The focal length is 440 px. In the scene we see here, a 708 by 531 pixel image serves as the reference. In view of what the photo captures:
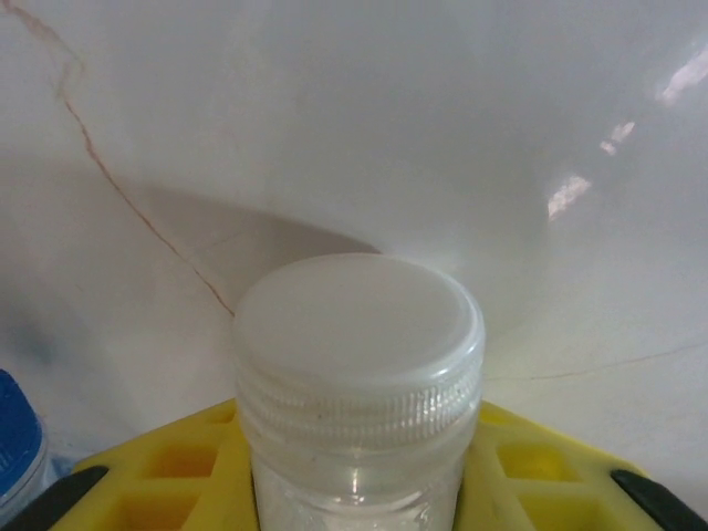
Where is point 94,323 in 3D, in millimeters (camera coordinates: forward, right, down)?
(108, -65, 15)

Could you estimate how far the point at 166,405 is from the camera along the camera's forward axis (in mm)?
124

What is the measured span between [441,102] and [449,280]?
33 mm

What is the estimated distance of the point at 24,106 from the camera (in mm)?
78

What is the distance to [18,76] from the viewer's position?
0.246 feet

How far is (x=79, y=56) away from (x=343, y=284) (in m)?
0.059

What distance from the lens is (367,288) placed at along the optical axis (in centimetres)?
7.7

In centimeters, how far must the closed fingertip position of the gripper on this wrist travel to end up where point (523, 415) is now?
4.3

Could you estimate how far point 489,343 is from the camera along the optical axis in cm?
9.5

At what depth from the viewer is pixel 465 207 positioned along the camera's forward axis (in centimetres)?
7.8

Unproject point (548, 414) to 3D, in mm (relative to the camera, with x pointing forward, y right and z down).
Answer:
(105, 48, 36)

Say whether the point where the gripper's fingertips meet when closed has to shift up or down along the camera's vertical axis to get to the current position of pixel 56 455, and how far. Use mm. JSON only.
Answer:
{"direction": "down", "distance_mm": 32}

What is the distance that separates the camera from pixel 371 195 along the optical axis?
79mm

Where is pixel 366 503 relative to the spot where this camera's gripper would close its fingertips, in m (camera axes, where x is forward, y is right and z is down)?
(-0.030, 0.001, 0.002)

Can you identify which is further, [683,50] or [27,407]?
[27,407]

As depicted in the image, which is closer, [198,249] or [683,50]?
[683,50]

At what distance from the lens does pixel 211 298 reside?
0.098 m

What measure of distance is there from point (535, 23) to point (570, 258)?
0.135 ft

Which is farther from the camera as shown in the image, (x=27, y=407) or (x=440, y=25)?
(x=27, y=407)

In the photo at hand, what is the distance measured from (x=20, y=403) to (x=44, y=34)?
78mm

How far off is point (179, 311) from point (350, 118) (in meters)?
0.061

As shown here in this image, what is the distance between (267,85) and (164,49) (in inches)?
0.68

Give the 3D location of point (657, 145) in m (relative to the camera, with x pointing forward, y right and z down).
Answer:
(0.068, 0.048, -0.019)

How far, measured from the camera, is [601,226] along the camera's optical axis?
7.6cm

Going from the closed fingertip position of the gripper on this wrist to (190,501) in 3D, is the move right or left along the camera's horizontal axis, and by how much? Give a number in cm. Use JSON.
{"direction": "left", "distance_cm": 2.3}
